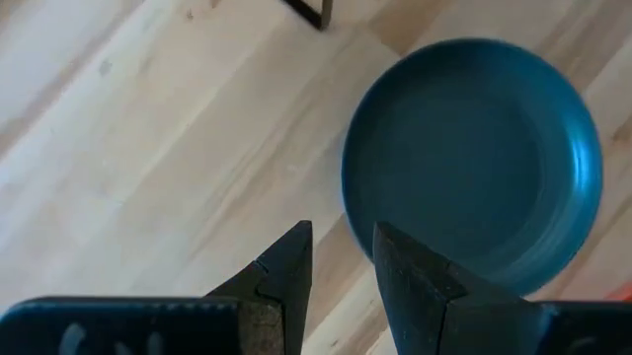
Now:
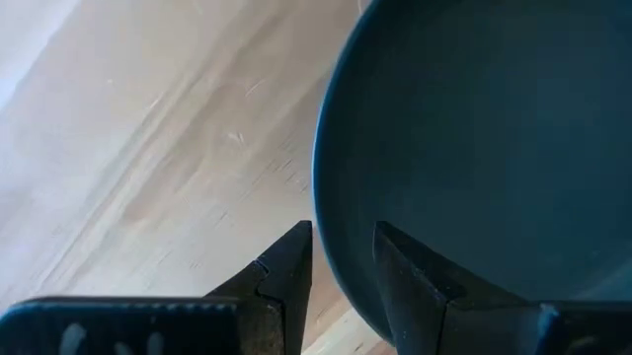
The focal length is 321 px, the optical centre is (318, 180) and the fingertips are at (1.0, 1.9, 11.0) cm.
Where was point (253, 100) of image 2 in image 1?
[301, 144]
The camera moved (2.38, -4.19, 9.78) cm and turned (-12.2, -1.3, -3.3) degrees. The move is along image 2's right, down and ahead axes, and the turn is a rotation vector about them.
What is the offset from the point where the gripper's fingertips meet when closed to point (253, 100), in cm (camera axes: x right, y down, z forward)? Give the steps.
Match in image 1: (301, 144)
Lens distortion: small
Without the rotation = (301, 144) rotated by (12.2, 1.3, 3.3) degrees = (312, 71)
Shift in x = 312 - 253 = 59 px
Pixels from centre = 312 - 318 = -6 px
Depth = (focal length * move right - pixels from centre * move ahead) / shift = (321 * 2.38 - (-6) * 9.78) / 59 = (763.98 - (-58.68)) / 59 = 822.66 / 59 = 13.9 cm
Right of the camera = (x - centre x) * depth / focal length = (253 - 318) * 13.9 / 321 = -2.8 cm
Down from the camera = (y - centre y) * depth / focal length = (100 - 180) * 13.9 / 321 = -3.5 cm
From the fingertips = (right, down, depth) - fingertips = (-2.8, -3.5, 13.9) - (1.0, 1.9, 11.0) = (-3.8, -5.4, 2.9) cm
Between the fingers? no
